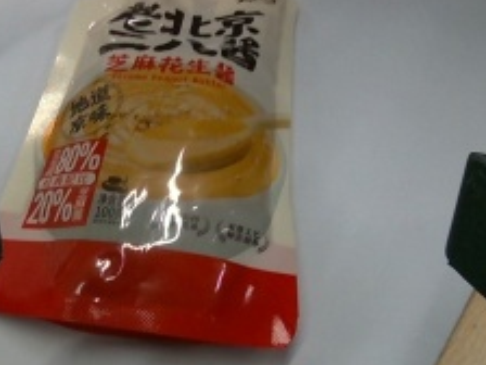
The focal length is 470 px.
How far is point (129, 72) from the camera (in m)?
0.16
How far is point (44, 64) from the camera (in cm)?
18.8
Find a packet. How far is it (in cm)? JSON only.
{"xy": [148, 209], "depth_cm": 13.3}
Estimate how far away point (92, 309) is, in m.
0.12
